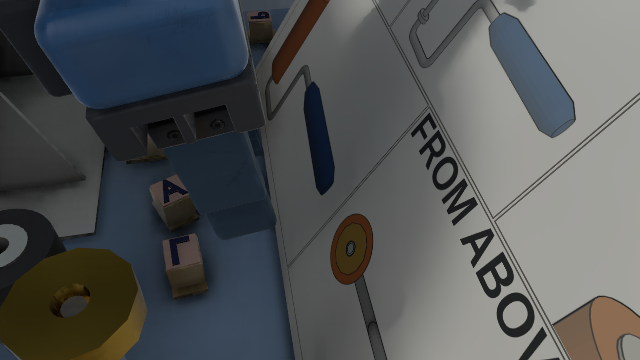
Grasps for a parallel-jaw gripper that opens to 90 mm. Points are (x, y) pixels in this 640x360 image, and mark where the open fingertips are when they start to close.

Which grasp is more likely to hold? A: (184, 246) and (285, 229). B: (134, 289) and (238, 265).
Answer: B

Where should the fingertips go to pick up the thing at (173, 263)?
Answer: [[150, 281], [222, 264]]

